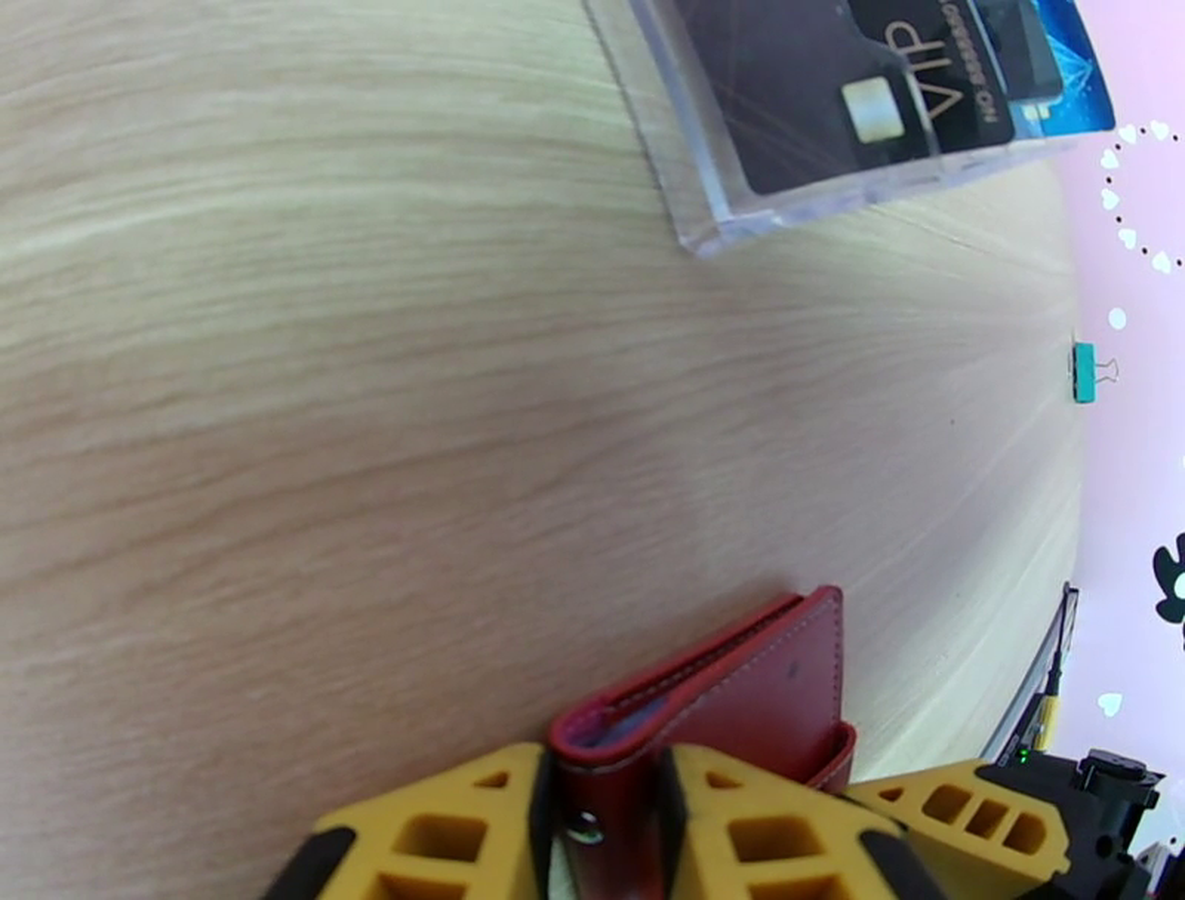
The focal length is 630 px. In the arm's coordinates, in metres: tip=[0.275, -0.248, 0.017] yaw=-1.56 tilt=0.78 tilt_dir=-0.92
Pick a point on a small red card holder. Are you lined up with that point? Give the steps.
Small red card holder: pixel (750, 694)
Going straight down, the gripper lands at: (612, 766)
Offset right in the picture: about 0.030 m
Offset up in the picture: about 0.005 m
Picture right, in the arm's axes = (cos(yaw), sin(yaw)) = (cos(-1.56), sin(-1.56)) = (0.011, -1.000)
Picture up, in the arm's axes = (-sin(yaw), cos(yaw)) = (1.000, 0.011)
Move = offset right * picture right + offset up * picture up = 0.030 * (0.011, -1.000) + 0.005 * (1.000, 0.011) = (0.005, -0.030) m
Target = tip + move = (0.275, -0.248) + (0.005, -0.030) = (0.280, -0.278) m
Distance to move = sqrt(0.005^2 + (-0.030)^2) = 0.030 m
Lined up (within 0.02 m)? 0.030 >= 0.02, so no
